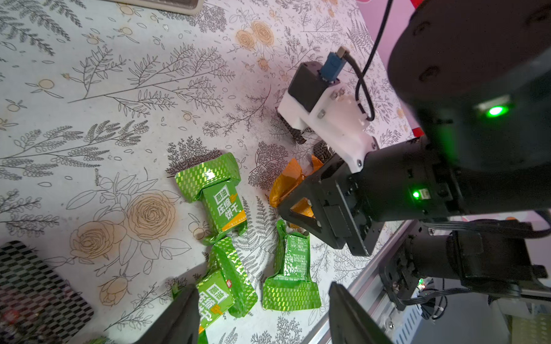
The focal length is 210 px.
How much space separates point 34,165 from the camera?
140mm

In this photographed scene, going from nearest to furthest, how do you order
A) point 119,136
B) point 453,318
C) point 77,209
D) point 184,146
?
point 77,209 < point 119,136 < point 184,146 < point 453,318

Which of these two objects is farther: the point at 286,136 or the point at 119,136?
the point at 286,136

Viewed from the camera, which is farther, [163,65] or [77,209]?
[163,65]

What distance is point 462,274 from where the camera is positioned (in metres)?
0.29

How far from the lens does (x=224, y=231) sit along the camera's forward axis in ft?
0.61

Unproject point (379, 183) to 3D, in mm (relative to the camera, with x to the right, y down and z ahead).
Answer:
(79, 8, 160)

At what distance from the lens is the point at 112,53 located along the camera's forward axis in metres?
0.19

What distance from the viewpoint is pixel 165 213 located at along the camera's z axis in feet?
0.58

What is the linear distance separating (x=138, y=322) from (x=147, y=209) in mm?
79

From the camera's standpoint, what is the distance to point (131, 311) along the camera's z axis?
0.488ft

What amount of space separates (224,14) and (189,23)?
5.7 cm

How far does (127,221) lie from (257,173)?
131 mm

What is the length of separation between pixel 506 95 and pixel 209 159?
20.2 cm

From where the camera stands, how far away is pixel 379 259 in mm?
322

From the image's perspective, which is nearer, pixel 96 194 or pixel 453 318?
pixel 96 194

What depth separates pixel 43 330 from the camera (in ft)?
0.40

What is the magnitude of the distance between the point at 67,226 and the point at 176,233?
7.4 centimetres

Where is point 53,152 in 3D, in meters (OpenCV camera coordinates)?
(-0.166, -0.014, 0.147)

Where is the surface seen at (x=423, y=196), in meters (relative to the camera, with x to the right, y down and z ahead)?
(0.099, 0.016, 0.141)

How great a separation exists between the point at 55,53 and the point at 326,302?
351 millimetres

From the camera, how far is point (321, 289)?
0.25 m

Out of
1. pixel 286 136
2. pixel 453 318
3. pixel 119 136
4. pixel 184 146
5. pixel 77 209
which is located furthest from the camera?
pixel 453 318
